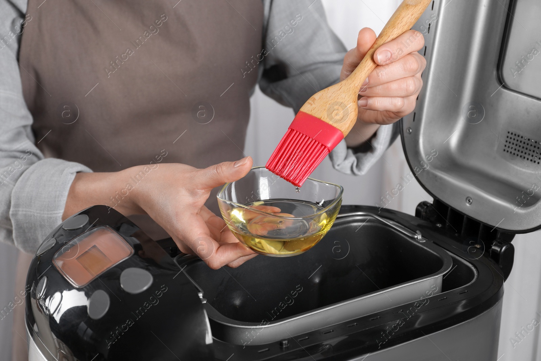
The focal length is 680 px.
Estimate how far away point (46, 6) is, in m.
0.668
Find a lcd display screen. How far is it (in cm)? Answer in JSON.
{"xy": [91, 255], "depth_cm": 44.2}
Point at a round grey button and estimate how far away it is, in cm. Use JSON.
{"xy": [135, 280], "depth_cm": 42.4}
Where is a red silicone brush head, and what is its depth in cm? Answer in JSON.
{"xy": [303, 148], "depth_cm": 50.8}
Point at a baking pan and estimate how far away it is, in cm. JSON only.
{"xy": [321, 281], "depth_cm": 59.2}
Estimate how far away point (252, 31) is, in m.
0.738
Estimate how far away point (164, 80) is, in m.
0.698
